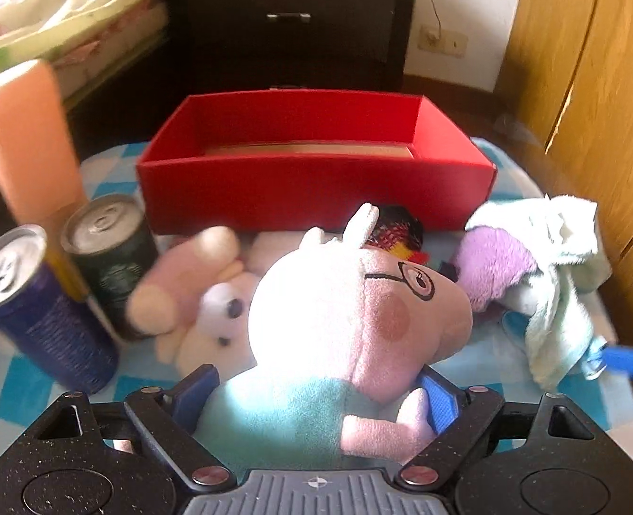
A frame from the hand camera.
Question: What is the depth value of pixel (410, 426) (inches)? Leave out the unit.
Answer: 4.0

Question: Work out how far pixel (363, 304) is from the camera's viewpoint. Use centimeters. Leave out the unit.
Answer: 11.4

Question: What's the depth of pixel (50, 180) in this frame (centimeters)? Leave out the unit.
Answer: 17.1

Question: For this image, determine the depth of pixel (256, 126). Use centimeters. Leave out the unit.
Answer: 38.8

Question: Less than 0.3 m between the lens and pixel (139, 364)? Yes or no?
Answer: Yes

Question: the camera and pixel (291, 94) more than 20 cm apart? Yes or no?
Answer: Yes

